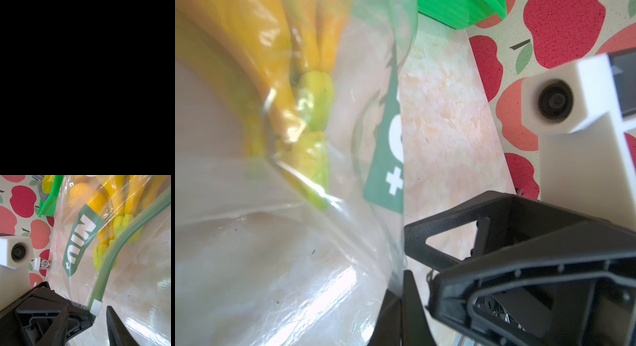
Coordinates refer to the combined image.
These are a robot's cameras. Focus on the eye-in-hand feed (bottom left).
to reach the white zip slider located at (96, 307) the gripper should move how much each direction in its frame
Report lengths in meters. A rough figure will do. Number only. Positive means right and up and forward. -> [+0.01, +0.01, +0.00]
